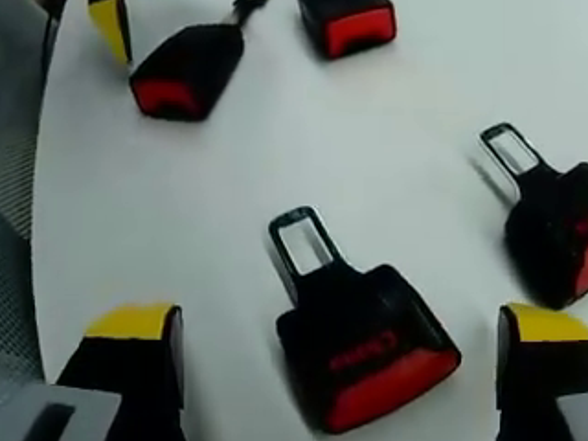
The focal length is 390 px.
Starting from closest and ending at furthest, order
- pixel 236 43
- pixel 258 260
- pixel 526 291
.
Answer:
pixel 526 291 < pixel 258 260 < pixel 236 43

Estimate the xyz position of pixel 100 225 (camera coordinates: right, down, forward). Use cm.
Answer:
(-10.7, 0.7, 19.7)

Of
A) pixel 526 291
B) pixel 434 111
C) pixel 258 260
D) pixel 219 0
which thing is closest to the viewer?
pixel 526 291

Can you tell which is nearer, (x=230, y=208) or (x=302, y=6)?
(x=230, y=208)

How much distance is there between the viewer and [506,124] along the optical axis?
6.62 inches

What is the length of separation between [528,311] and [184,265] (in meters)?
0.14

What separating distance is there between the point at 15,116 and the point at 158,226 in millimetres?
226

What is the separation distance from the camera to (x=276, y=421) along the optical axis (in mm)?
133

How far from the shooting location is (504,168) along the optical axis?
0.16 m

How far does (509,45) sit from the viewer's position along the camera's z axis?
0.21 m

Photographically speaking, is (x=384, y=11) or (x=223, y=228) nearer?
(x=223, y=228)

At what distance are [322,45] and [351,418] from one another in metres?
0.20

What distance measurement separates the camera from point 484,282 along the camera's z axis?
0.466ft

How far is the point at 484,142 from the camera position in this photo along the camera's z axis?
0.551 ft

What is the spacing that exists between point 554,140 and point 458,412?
5.56 inches

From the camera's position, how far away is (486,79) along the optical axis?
0.20 m

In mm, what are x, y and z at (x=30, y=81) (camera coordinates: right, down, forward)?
(-272, -123, 310)

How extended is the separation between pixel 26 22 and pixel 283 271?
1.376ft

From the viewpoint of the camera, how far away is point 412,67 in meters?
0.21

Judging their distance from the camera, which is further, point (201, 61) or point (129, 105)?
point (129, 105)

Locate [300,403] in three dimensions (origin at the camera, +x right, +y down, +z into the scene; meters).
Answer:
(0.001, 0.069, 0.135)

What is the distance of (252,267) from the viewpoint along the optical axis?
168 millimetres

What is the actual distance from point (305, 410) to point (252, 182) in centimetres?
11.0
